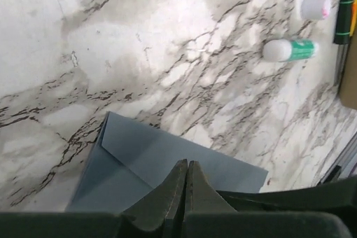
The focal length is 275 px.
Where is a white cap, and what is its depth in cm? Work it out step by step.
Pixel: (315, 7)
Endpoints: (300, 8), (331, 8)
Size in the image = 331 − 300 = 31 px
Actual size ≈ 2.9 cm
Distance = focal length × actual size / size in the image = 275 × 2.9 / 31 = 25.7 cm
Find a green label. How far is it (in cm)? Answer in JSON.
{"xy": [302, 48], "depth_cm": 24.3}
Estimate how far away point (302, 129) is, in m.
0.363
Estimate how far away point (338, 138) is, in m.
0.524
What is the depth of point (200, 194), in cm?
9.6
